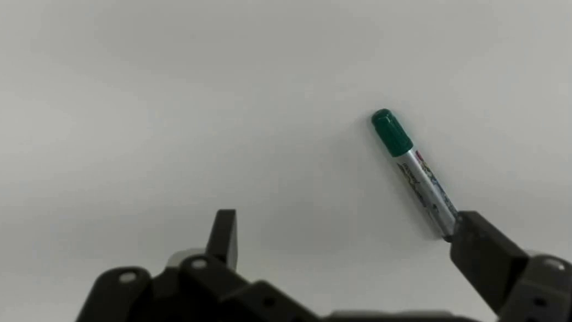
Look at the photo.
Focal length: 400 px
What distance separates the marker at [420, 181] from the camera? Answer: 11.9 inches
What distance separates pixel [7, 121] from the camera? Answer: 11.7 inches
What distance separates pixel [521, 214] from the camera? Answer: 12.6 inches
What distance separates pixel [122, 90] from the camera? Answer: 11.5 inches
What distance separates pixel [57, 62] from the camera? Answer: 11.2 inches
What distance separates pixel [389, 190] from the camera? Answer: 12.4 inches
